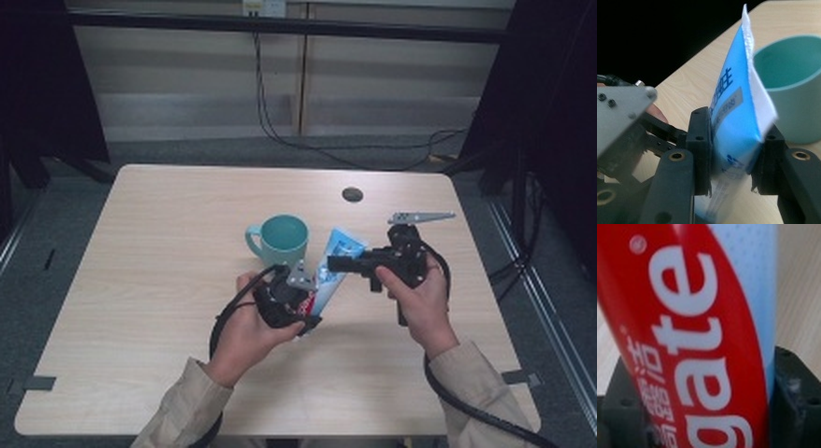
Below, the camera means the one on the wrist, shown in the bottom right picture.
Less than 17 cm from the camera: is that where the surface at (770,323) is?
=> yes
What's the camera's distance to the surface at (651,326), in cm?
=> 6.4 cm
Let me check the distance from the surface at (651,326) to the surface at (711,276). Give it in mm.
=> 13 mm
